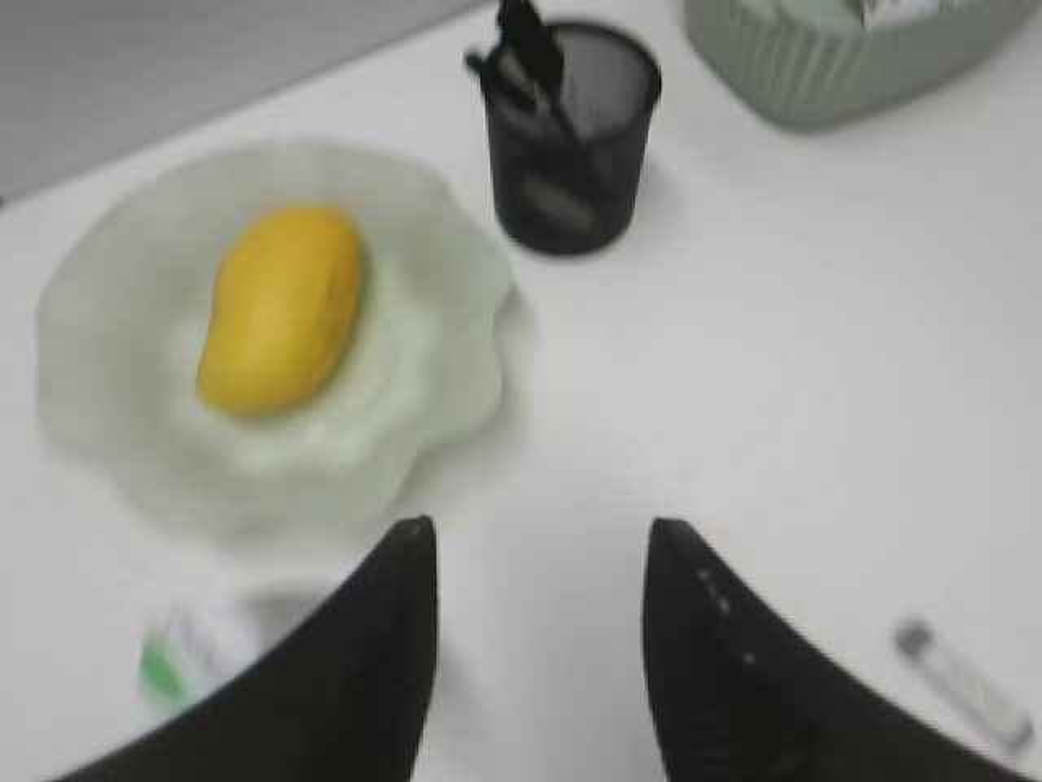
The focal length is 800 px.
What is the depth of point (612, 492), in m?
0.372
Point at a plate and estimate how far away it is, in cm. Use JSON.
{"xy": [96, 325], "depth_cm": 37.0}
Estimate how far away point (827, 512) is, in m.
0.366
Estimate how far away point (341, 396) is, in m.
0.394
